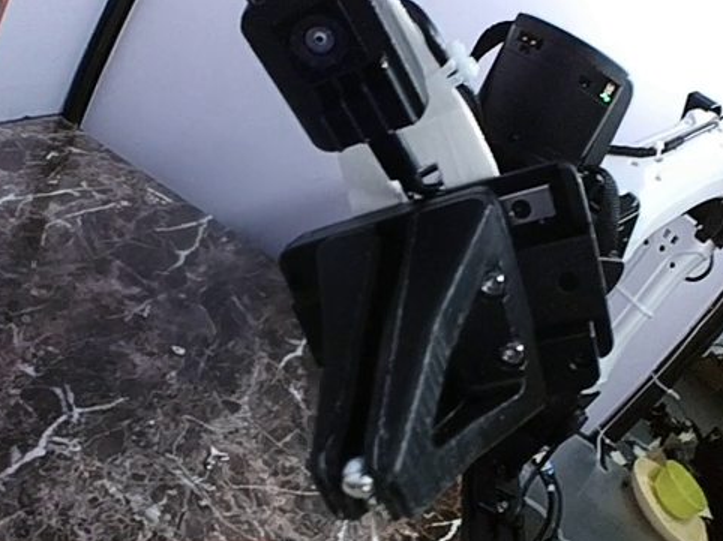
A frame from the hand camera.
Prompt: How far apart, point to point, are the spot at (329, 496) and the spot at (5, 432) in inches?
Response: distance from the spot at (329, 496) to the spot at (5, 432) is roughly 11.1 inches

Prompt: How far back from the lens is the spot at (447, 53) in inches?
Response: Relative to the camera, the spot at (447, 53) sits at a depth of 5.6 inches.

Prompt: Work out how far the spot at (5, 432) is from the camera's viewpoint. (in inches)
Response: Relative to the camera, the spot at (5, 432) sits at a depth of 10.2 inches.

Prompt: Relative to the camera, is the spot at (329, 496) nearer than the spot at (537, 254)?
Response: Yes

Prompt: Depth-wise, the spot at (545, 204) or the spot at (210, 177): which comes first?
Response: Of the spot at (545, 204) and the spot at (210, 177), nearest the camera position is the spot at (545, 204).

Prompt: Camera distance of the spot at (317, 225) in inches?
Response: Along the camera's viewing axis, the spot at (317, 225) is 28.9 inches out.

